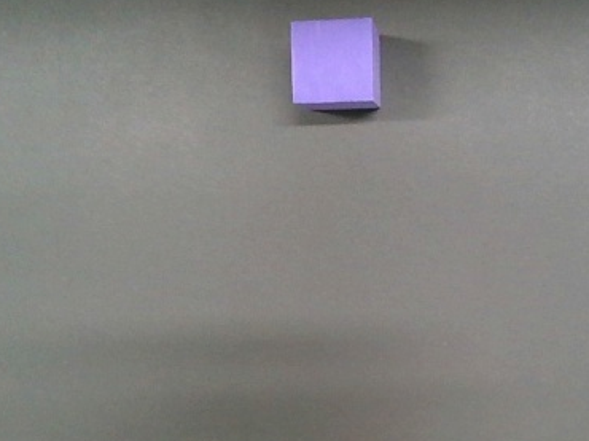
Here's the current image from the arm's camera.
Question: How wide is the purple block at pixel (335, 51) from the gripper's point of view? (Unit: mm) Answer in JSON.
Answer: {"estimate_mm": 65}

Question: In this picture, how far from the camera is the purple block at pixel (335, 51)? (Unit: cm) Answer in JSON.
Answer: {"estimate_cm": 45.5}

